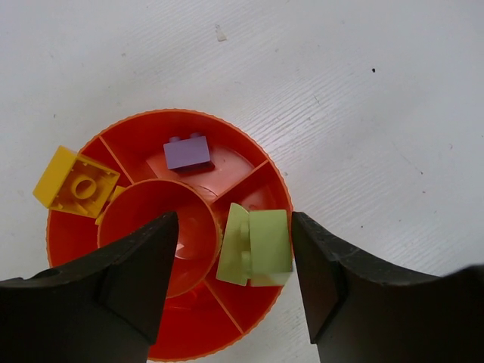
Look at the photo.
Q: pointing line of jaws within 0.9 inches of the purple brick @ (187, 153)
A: no
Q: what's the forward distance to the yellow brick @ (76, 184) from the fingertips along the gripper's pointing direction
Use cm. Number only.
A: 2.3
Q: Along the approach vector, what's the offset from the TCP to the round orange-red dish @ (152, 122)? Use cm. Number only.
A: 6.8
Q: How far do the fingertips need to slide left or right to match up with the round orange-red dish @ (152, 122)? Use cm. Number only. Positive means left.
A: 5.2
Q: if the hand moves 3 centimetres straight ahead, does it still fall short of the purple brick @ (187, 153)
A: yes
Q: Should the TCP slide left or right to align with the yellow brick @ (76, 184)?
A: left
